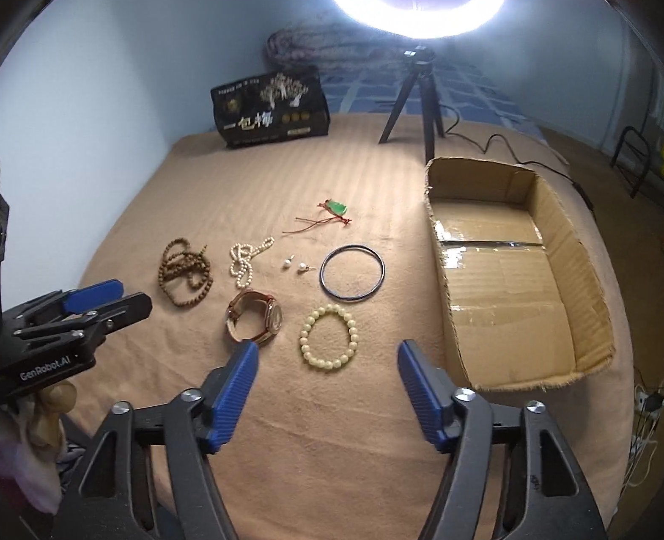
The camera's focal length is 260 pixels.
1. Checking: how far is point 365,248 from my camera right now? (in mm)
292
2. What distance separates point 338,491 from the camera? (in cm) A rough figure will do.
16
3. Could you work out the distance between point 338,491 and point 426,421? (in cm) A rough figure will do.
16
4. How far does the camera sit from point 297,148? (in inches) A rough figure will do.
18
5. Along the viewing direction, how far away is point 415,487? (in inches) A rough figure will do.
6
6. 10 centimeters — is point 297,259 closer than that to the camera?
no
